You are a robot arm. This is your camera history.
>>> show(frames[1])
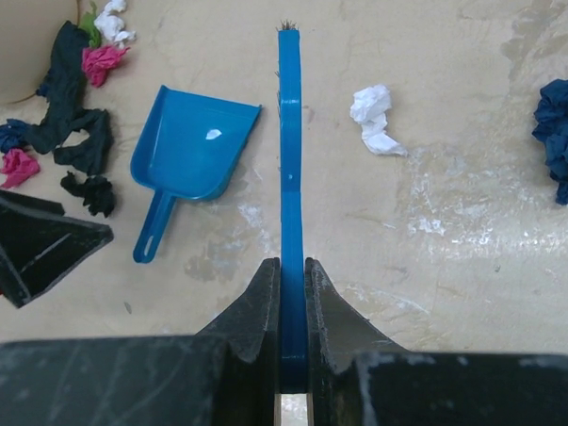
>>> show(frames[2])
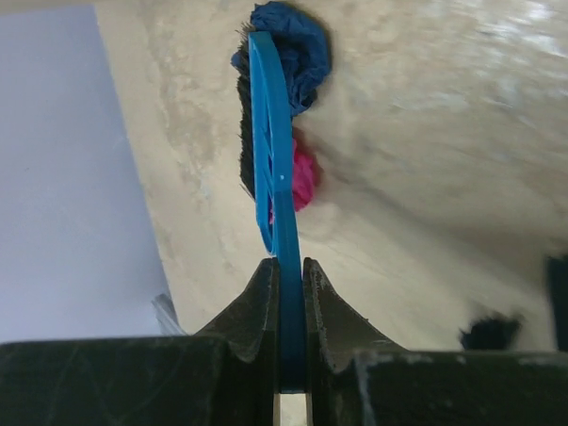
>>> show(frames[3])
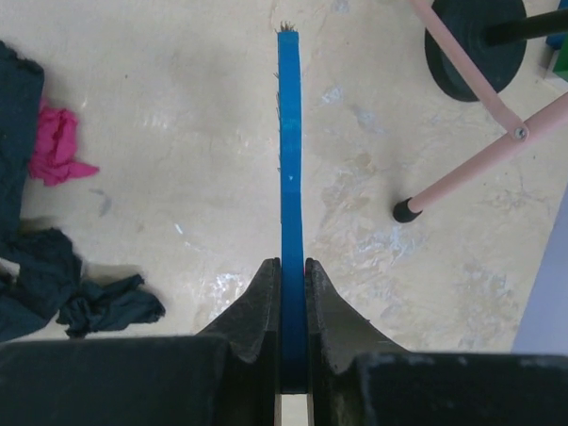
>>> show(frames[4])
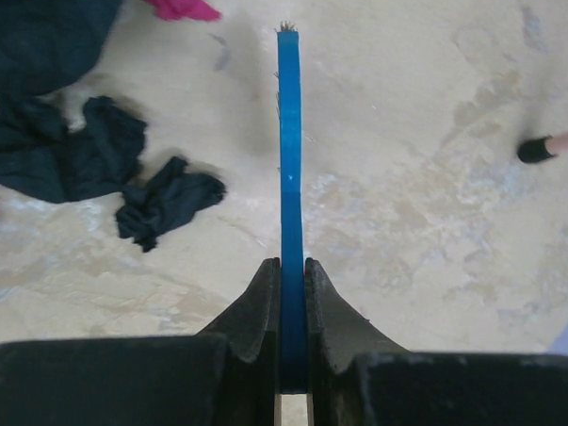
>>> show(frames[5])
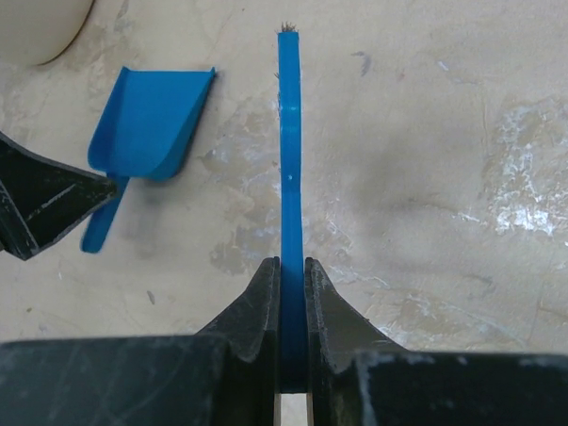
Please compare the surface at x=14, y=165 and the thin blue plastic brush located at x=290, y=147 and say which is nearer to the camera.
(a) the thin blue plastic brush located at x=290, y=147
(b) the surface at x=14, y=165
(a) the thin blue plastic brush located at x=290, y=147
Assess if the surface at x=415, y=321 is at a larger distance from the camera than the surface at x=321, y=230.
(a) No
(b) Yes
(a) No
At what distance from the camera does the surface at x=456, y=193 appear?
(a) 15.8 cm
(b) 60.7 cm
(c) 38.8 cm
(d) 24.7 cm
(d) 24.7 cm
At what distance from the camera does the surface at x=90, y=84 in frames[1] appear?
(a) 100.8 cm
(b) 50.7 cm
(b) 50.7 cm
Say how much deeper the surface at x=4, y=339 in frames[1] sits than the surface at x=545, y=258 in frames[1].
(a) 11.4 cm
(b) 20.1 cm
(b) 20.1 cm
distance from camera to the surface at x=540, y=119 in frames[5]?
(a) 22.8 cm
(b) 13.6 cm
(a) 22.8 cm
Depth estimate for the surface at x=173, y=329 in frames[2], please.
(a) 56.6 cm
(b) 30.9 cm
(a) 56.6 cm
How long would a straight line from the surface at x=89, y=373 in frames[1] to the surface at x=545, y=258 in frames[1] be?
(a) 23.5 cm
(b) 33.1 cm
(b) 33.1 cm
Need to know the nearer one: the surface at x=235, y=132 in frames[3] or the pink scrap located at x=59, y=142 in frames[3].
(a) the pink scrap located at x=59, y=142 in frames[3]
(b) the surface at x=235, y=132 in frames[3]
(a) the pink scrap located at x=59, y=142 in frames[3]
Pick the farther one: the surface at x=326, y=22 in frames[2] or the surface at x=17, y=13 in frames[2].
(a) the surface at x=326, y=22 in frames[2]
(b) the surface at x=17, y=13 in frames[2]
(b) the surface at x=17, y=13 in frames[2]
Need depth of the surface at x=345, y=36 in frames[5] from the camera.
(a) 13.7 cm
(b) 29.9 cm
(b) 29.9 cm
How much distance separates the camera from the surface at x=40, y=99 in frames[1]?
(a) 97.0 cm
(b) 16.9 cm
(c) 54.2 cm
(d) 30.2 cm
(c) 54.2 cm
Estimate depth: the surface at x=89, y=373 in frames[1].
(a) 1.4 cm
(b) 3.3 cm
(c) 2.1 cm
(b) 3.3 cm
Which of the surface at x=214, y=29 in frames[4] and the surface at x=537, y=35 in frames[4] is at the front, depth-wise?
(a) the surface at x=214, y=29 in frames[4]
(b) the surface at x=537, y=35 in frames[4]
(a) the surface at x=214, y=29 in frames[4]
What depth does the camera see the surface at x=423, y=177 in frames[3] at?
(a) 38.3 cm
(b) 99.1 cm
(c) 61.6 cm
(a) 38.3 cm
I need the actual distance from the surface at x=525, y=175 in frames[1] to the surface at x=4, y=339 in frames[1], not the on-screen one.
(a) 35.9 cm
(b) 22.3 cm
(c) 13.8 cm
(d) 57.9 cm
(d) 57.9 cm
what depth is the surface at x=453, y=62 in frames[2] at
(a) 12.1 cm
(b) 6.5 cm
(a) 12.1 cm
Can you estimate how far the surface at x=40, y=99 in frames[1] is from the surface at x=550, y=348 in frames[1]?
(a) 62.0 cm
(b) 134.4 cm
(a) 62.0 cm
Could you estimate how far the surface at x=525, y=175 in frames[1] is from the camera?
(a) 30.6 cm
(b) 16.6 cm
(a) 30.6 cm
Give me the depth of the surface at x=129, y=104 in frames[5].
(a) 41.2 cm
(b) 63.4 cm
(a) 41.2 cm
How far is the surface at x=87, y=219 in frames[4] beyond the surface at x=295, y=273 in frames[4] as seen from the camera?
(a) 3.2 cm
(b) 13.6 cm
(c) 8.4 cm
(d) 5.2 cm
(b) 13.6 cm
